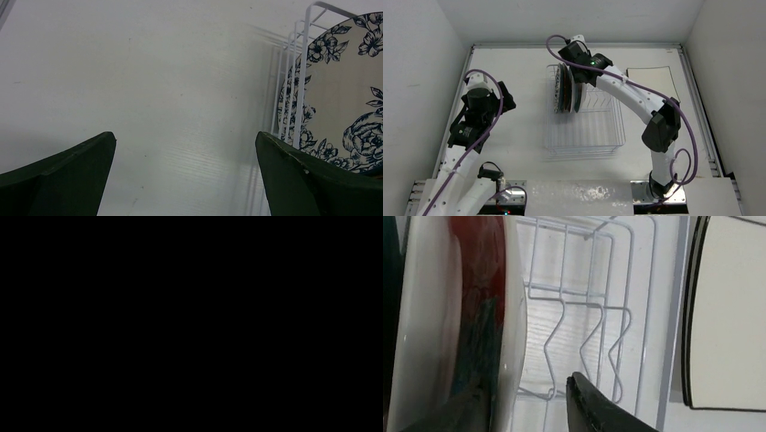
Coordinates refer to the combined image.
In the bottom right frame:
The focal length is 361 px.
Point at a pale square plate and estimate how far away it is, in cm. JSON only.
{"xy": [756, 320], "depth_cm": 43.2}
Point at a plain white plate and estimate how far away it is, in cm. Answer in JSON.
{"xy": [429, 302], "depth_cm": 13.6}
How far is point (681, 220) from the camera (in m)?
0.40
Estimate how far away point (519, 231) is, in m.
0.35
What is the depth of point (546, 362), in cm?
36.5
